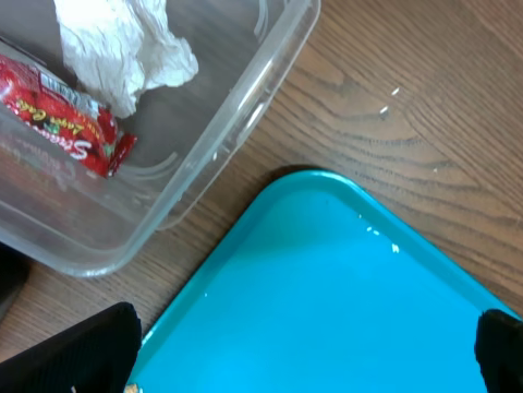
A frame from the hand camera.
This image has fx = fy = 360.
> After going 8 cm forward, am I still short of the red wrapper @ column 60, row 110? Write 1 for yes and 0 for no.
1
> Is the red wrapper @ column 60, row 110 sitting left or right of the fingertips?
Left, as far as I can tell.
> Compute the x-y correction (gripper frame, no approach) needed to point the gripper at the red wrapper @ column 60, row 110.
Move 13.5 cm to the left and 3.1 cm up.
